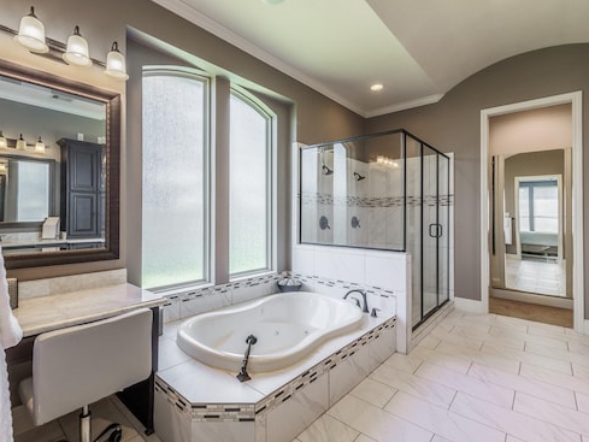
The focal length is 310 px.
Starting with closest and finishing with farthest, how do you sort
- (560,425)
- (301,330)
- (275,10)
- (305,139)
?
1. (560,425)
2. (275,10)
3. (301,330)
4. (305,139)

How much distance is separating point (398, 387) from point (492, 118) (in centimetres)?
374

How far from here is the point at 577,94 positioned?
331 cm

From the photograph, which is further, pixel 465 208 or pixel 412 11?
pixel 465 208

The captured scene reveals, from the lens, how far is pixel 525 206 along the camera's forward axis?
437 centimetres

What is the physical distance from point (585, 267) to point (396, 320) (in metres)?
2.13

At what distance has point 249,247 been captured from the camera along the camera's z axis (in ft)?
10.4

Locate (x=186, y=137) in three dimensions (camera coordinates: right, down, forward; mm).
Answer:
(-939, -713, 2581)

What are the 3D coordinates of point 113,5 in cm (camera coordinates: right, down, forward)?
(-117, -139, 190)

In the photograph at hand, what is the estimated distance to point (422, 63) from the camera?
10.7 feet

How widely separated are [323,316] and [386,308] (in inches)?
21.7

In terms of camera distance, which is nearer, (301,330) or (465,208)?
(301,330)

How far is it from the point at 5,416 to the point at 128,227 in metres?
1.45

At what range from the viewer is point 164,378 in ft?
5.42

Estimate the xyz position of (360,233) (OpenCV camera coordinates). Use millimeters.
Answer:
(706, 131, 3419)

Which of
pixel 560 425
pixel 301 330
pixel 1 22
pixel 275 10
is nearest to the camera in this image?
pixel 1 22

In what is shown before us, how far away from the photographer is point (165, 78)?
7.97 feet

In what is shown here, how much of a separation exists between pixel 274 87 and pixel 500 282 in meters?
4.06

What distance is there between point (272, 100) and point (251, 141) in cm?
52

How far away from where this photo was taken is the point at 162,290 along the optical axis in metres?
2.38

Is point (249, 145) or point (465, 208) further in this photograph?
point (465, 208)

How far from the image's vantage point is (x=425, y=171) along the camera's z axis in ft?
12.2

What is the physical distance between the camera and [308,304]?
295 cm
